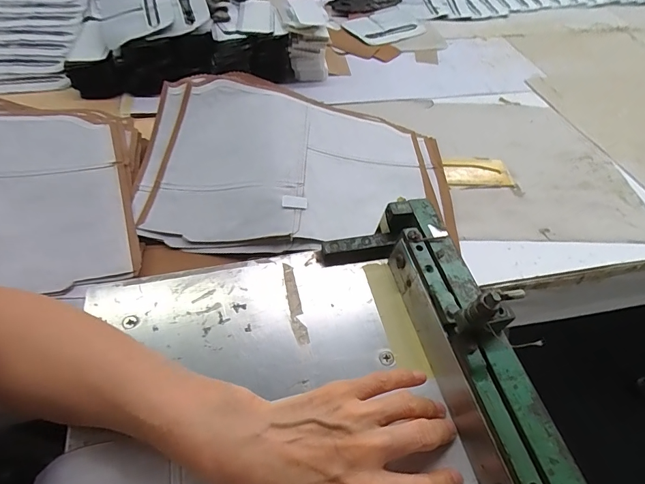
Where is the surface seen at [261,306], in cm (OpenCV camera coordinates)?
(-5.2, 5.5, 32.9)

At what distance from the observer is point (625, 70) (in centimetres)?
93.5

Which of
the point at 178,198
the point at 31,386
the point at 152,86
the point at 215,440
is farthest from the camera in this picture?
the point at 152,86

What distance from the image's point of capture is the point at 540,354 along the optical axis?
1.458 meters

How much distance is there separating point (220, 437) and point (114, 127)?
0.540 m

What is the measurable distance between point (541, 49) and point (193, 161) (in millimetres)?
951

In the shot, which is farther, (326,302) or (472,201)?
(472,201)

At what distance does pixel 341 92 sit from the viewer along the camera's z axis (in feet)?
2.660

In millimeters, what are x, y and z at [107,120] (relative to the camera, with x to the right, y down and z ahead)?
(-342, -193, 608)

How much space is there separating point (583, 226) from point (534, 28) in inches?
31.34

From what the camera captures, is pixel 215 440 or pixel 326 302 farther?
pixel 326 302

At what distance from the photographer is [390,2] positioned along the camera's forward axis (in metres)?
1.078

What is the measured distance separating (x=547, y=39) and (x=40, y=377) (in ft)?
4.216

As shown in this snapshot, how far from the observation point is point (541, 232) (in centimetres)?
56.5

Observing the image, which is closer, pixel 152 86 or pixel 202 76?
pixel 202 76

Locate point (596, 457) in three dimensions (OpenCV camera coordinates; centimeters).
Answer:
(88.4, 69.4, 123.4)

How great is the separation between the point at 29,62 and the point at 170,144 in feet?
1.691

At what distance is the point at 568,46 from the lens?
102.4cm

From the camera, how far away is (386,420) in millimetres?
243

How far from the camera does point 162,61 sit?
0.676 metres

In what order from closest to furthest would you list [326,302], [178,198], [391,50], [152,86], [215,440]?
[215,440], [326,302], [178,198], [152,86], [391,50]

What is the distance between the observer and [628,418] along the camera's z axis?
1.205 m

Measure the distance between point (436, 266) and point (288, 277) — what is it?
0.130m
